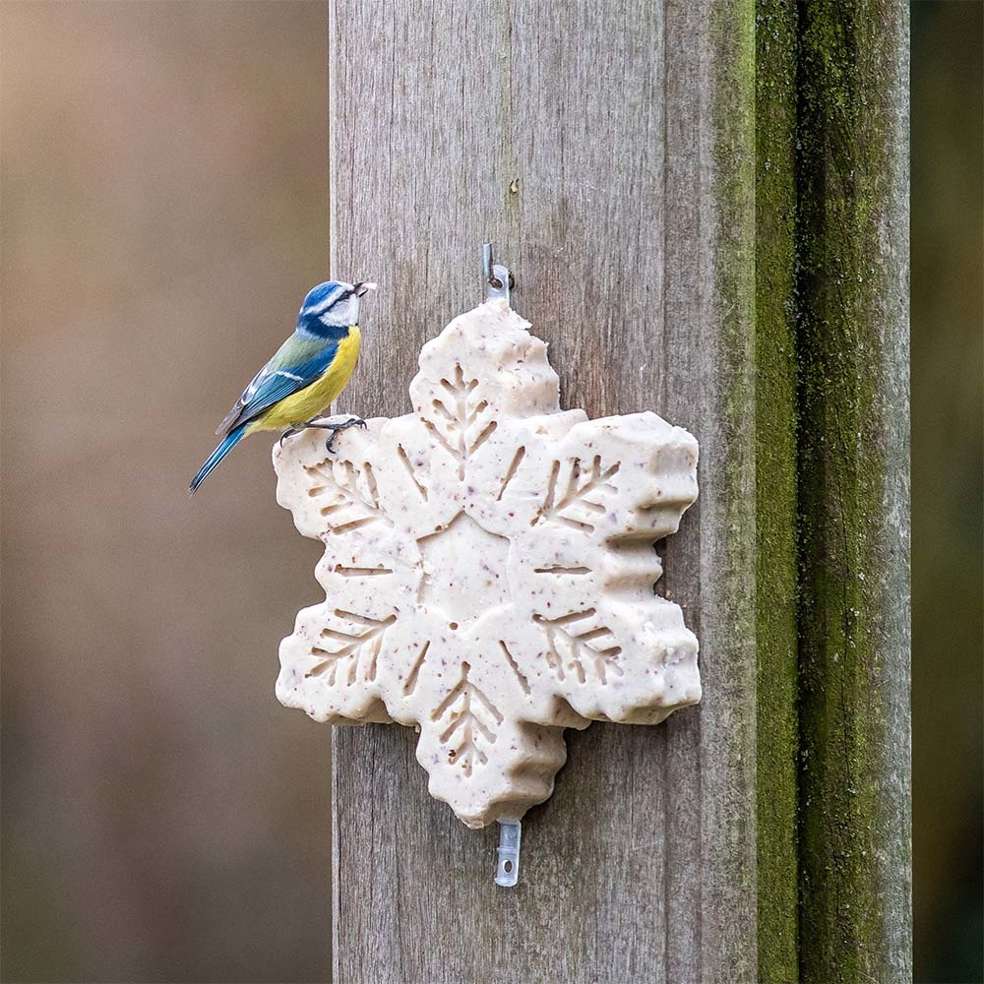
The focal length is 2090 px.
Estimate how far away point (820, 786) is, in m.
0.799
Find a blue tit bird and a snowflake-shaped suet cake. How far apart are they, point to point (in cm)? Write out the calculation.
Blue tit bird: pixel (300, 373), depth ≈ 85.8 cm
Snowflake-shaped suet cake: pixel (490, 568), depth ≈ 77.5 cm
Difference in the image plane ≈ 11.0 cm
Depth difference = 85.8 − 77.5 = 8.3 cm
Distance = √(difference in the image plane² + depth difference²) = √(11.0² + 8.3²) = 13.8 cm
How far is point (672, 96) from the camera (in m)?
0.759
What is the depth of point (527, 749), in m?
0.765
